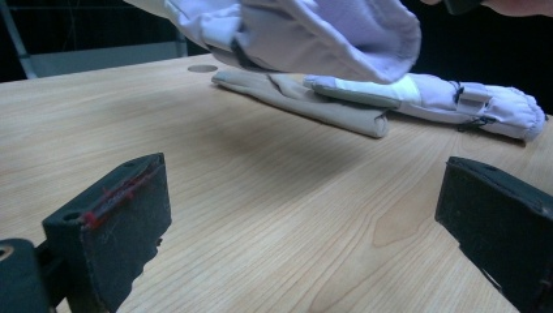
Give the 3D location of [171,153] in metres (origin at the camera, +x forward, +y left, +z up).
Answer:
(0.246, 0.091, 0.003)

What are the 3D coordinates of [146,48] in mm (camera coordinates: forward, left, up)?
(1188, 548, 456)

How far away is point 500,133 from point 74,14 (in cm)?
130.9

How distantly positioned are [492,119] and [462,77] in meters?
0.256

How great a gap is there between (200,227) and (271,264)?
0.051 metres

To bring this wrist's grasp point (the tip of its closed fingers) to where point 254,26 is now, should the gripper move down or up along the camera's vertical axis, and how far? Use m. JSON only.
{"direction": "up", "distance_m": 0.082}

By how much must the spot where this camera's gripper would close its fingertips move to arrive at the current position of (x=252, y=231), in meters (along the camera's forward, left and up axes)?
(0.060, 0.024, -0.038)

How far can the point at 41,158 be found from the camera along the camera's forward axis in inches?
9.04

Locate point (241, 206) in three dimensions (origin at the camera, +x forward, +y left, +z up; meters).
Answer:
(0.192, 0.024, -0.034)

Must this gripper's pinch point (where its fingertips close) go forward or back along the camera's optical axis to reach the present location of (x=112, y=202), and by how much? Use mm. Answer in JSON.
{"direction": "back", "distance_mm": 51}

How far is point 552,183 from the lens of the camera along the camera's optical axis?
0.232 meters

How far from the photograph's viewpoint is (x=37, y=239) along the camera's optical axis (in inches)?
6.32

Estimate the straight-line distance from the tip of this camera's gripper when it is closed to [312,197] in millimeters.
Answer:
95

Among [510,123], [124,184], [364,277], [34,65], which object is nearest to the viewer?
[124,184]

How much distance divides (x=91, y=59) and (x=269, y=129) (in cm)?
113.3

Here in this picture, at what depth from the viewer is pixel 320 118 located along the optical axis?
0.316 meters

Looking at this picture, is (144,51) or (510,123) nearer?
(510,123)

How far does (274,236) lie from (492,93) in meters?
0.282

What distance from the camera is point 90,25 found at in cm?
106.4

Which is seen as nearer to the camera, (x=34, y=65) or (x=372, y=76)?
(x=372, y=76)

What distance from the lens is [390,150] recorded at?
0.878ft

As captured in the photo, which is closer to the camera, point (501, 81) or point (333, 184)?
point (333, 184)

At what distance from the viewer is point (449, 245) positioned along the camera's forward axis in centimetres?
17.0

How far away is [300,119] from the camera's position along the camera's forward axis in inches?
12.50

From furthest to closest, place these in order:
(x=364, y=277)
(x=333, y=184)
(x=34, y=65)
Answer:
1. (x=34, y=65)
2. (x=333, y=184)
3. (x=364, y=277)

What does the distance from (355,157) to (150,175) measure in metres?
0.206

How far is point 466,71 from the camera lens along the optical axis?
0.493 metres
